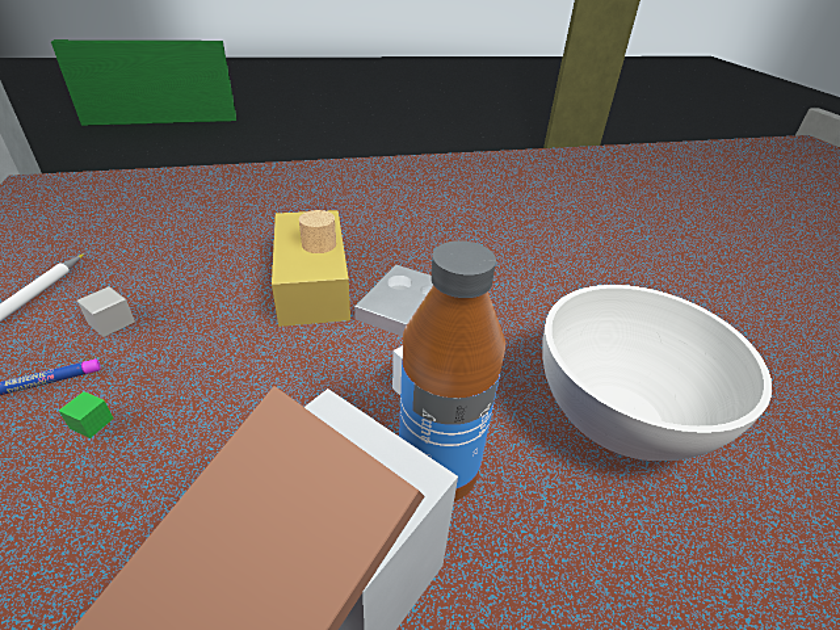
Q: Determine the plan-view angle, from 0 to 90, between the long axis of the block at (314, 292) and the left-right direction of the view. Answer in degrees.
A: 79
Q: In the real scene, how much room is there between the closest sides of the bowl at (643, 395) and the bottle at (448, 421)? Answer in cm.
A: 4.9
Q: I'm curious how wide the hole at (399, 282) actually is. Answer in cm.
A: 2.4
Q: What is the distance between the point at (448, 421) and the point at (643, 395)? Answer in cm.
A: 20.6
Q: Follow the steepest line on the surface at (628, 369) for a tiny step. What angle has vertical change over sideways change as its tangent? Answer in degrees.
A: 47
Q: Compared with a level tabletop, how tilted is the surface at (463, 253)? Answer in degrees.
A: 0
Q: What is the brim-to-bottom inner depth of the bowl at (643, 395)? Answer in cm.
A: 7.1
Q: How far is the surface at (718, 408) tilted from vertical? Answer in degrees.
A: 28
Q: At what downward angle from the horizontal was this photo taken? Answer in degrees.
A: 39
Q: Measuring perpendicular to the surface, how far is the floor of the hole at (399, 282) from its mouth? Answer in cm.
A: 1.2
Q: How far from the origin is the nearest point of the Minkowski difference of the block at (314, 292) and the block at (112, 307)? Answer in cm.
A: 12.3
